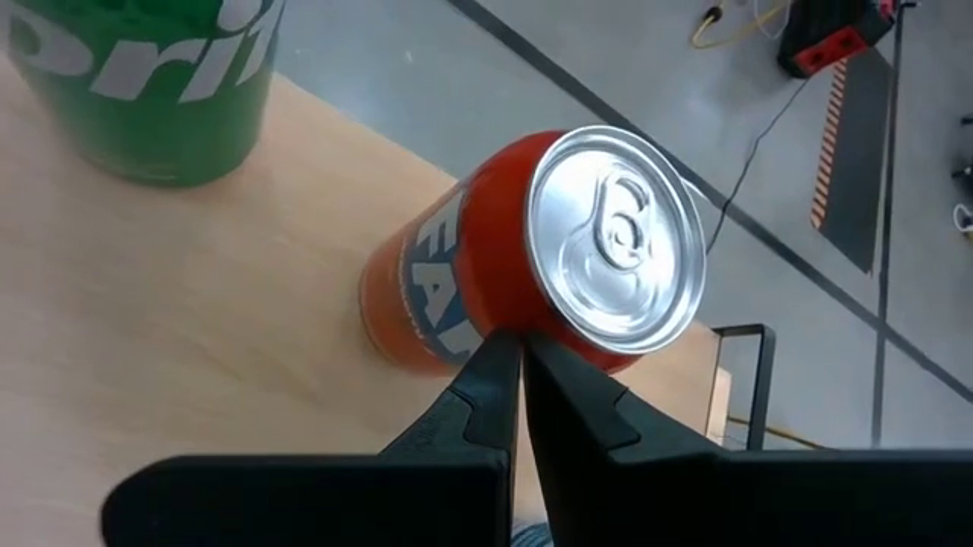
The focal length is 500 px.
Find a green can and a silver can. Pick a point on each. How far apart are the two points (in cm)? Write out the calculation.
Green can: pixel (146, 70), depth ≈ 10.8 cm
Silver can: pixel (616, 245), depth ≈ 11.6 cm
Gap across the image ≈ 11.2 cm
Depth gap = 11.6 − 10.8 = 0.8 cm
Distance = √(gap across the image² + depth gap²) = √(11.2² + 0.8²) = 11.2 cm
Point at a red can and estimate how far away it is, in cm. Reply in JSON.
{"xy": [555, 248], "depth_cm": 10.9}
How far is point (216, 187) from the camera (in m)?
0.19
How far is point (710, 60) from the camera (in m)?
2.04
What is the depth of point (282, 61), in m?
1.23
